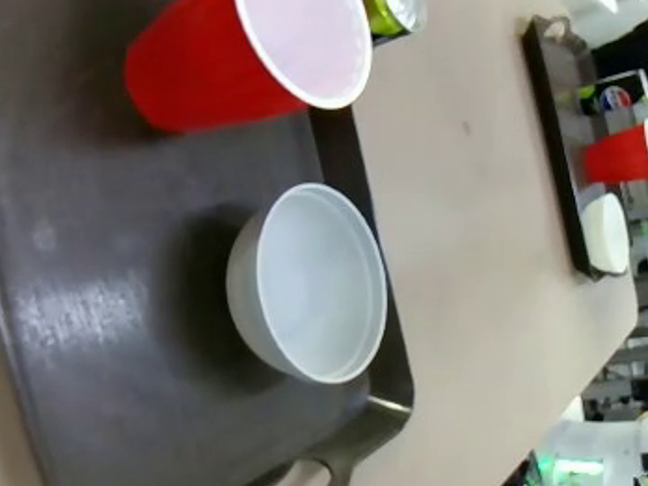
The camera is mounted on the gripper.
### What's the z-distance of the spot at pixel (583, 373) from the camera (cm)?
Around 85.6 centimetres.

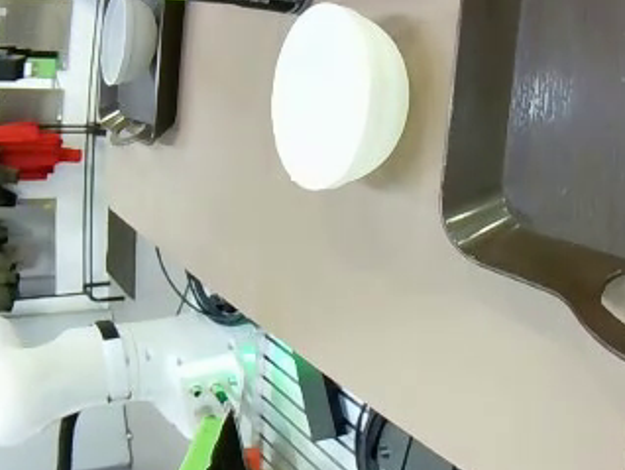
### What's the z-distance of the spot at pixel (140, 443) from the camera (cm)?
Around 377.4 centimetres.

